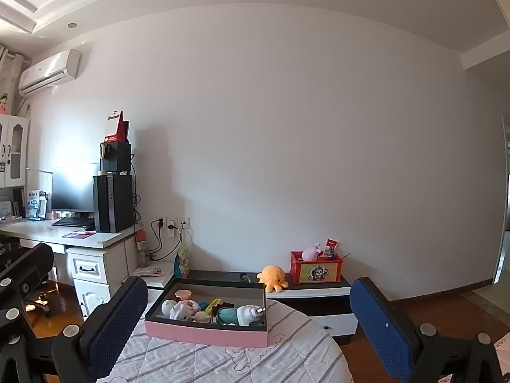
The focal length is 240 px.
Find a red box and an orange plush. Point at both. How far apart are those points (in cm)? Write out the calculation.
Red box: pixel (318, 271), depth ≈ 152.3 cm
Orange plush: pixel (272, 275), depth ≈ 145.0 cm
Difference in the image plane ≈ 31.6 cm
Depth difference = 152.3 - 145.0 = 7.3 cm
Straight-line distance = √(difference in the image plane² + depth difference²) = √(31.6² + 7.3²) = 32.4 cm
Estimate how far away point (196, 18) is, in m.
1.55
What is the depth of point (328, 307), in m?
1.40
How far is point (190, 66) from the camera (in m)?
1.60
